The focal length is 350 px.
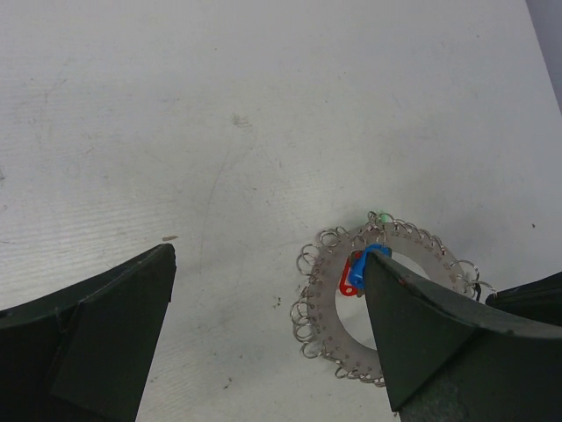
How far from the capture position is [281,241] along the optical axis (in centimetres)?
32.9

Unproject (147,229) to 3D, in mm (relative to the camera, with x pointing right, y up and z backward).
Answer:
(-106, -11, -279)

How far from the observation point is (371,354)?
31.0 centimetres

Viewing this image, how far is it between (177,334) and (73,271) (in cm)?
9.2

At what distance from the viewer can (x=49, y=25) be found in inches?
10.71

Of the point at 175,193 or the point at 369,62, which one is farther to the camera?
the point at 369,62

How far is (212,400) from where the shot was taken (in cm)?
27.8

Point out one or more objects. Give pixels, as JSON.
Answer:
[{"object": "keyring", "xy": [327, 302]}]

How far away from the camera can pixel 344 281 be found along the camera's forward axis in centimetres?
31.7

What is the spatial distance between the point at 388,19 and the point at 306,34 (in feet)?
0.468

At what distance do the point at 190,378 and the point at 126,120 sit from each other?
216 mm

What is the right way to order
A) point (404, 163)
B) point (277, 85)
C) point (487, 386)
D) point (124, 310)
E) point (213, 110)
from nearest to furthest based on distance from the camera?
point (487, 386)
point (124, 310)
point (213, 110)
point (277, 85)
point (404, 163)

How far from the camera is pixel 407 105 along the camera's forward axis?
1.435 feet

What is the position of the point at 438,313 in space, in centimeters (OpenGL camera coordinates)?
(3.7, -2.3, -8.0)

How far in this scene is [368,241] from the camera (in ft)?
1.027

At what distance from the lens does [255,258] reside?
12.39 inches

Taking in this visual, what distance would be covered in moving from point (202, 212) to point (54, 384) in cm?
23.2

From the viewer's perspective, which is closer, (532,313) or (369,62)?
(532,313)
